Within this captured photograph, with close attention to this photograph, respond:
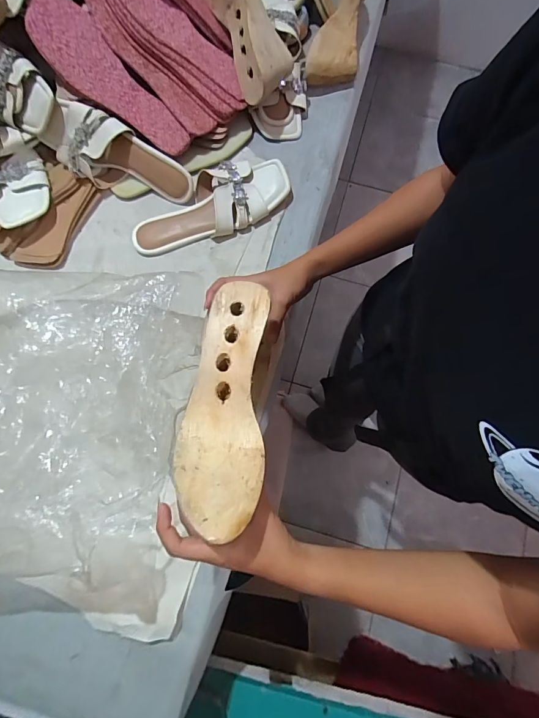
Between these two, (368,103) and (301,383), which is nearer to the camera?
(301,383)

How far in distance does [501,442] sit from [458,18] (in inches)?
66.31

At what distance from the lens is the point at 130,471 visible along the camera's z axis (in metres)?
0.495

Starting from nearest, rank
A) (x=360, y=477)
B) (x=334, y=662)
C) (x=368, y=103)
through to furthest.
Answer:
(x=334, y=662)
(x=360, y=477)
(x=368, y=103)

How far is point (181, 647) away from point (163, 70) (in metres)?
0.731

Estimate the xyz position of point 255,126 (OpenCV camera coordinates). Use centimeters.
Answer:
(-2.2, -38.2, 57.5)

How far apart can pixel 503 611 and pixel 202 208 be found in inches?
22.27

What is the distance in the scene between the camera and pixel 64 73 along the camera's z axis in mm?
482

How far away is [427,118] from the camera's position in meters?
1.380

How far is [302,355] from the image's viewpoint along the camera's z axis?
4.185ft

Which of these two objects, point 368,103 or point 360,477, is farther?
point 368,103

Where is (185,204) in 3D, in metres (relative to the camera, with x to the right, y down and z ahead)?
(-0.125, -0.238, 0.556)

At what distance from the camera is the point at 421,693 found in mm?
910

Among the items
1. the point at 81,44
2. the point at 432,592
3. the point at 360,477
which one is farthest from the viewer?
the point at 360,477

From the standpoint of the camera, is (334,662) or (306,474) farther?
(306,474)

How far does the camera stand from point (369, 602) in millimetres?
346

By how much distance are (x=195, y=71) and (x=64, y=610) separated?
27.79 inches

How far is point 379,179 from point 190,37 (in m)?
1.076

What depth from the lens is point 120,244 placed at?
55.0 cm

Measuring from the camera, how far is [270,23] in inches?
20.09

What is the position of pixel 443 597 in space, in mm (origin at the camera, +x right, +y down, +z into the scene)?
(145, 192, 332)

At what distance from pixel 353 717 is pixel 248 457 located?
1.547 ft

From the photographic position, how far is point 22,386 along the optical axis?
0.512 m
